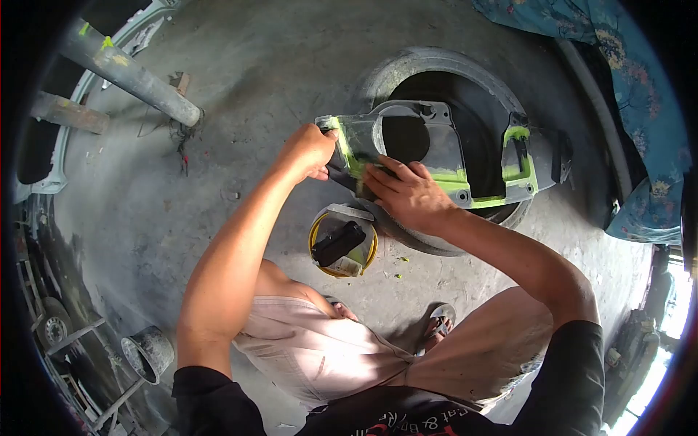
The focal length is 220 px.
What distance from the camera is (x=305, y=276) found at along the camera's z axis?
638mm

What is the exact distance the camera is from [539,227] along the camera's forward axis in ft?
2.308

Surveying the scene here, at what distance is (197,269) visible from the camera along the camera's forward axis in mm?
203

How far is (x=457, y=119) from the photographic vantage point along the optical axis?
0.642 metres

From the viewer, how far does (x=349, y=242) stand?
453 mm

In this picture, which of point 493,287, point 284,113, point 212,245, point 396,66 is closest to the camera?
point 212,245

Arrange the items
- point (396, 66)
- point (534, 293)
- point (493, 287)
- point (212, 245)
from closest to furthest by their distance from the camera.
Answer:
point (212, 245) → point (534, 293) → point (396, 66) → point (493, 287)

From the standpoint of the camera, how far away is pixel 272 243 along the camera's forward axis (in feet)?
2.066

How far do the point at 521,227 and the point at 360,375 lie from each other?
2.467ft

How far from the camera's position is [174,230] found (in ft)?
1.921

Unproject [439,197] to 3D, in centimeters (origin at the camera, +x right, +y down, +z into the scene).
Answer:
(13.8, -4.1, 35.2)

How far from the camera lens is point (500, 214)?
0.473 m

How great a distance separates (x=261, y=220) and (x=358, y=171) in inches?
8.50

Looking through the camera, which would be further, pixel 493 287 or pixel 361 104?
pixel 493 287

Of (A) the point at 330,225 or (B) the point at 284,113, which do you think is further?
(B) the point at 284,113

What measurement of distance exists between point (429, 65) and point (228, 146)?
621mm

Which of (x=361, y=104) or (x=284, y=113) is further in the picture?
(x=284, y=113)

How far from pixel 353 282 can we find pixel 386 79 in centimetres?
55.4

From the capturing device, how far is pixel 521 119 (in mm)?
440

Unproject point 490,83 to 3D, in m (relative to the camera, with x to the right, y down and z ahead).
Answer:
(0.379, -0.392, 0.450)

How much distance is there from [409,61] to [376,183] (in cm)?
33.9

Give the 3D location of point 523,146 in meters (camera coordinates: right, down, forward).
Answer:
(0.451, -0.206, 0.450)

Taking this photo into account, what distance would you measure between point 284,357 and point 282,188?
237 mm
